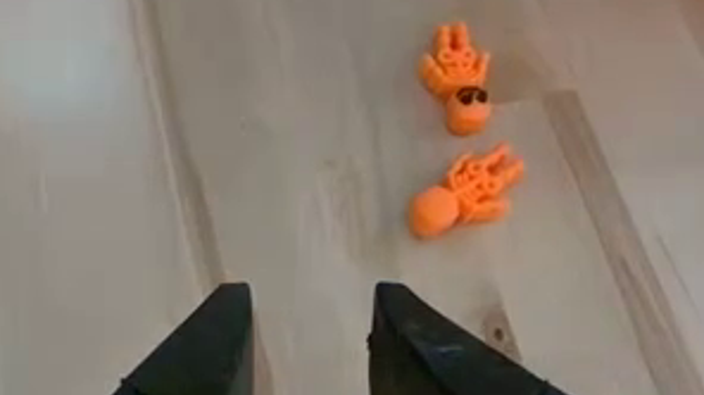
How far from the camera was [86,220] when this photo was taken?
0.21m

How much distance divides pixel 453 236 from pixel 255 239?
0.06 m

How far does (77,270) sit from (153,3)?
3.57 inches

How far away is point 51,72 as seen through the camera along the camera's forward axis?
0.741ft

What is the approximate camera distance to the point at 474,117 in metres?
0.23

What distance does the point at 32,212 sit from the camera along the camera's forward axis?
207mm

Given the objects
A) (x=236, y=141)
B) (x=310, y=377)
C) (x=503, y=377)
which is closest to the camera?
(x=503, y=377)

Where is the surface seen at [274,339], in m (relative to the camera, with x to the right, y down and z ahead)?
(-0.021, 0.037, 0.201)

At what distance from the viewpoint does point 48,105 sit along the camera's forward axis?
22.1cm

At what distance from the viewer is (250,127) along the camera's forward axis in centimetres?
22.6

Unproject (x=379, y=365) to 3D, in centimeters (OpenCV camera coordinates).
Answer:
(0.3, 2.1, 9.9)

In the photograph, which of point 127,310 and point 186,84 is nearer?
point 127,310

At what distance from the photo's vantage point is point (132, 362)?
0.635 feet

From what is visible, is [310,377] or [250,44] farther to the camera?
[250,44]

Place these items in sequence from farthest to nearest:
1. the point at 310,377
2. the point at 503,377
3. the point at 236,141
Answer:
the point at 236,141, the point at 310,377, the point at 503,377

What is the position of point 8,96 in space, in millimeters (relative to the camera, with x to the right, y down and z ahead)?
(-103, -30, 221)

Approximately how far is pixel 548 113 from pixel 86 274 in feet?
0.47

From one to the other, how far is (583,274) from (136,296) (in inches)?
4.76

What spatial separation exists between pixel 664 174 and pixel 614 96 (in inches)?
1.10

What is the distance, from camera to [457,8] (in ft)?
0.83

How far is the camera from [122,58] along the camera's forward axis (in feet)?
0.76

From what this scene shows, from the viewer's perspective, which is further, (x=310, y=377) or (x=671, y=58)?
(x=671, y=58)

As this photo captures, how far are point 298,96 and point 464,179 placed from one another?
0.182 feet
